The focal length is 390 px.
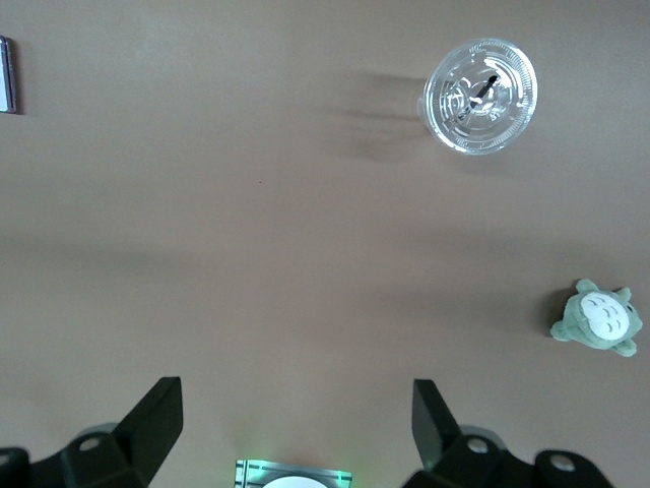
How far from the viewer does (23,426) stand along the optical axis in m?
0.63

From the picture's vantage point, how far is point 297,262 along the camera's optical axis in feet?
1.78

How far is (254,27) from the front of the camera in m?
0.46

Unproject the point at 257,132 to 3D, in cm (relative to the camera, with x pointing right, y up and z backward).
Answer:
(-8.8, 14.2, -49.5)

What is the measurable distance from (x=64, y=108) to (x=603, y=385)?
845 mm

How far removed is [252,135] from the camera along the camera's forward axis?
1.628ft

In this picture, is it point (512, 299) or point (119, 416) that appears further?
point (119, 416)

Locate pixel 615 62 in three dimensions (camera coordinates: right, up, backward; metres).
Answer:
(0.343, 0.218, -0.463)

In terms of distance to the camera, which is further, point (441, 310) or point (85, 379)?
point (85, 379)

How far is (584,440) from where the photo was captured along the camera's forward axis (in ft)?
2.00

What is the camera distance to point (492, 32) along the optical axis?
0.46 meters

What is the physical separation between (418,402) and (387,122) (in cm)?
41.1

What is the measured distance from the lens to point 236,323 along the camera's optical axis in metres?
0.57

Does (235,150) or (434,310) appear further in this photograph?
(434,310)

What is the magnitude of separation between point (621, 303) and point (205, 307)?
1.817 feet

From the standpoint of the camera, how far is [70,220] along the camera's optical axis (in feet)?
1.74

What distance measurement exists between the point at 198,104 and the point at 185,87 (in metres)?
0.02
